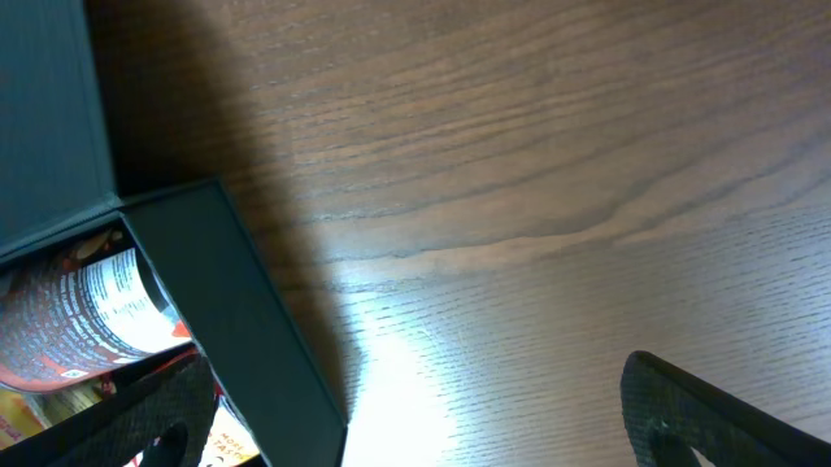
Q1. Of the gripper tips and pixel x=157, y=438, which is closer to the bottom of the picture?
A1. Pixel x=157, y=438 is nearer the bottom of the picture than the gripper tips.

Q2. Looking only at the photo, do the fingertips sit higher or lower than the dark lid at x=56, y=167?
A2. The fingertips are lower in the photo.

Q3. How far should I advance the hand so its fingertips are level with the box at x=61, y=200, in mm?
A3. About 79 mm along the axis.

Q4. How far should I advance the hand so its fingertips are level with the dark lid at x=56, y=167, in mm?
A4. About 87 mm along the axis.

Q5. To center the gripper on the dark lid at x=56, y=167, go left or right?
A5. Left.

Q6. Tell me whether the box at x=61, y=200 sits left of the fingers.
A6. Yes

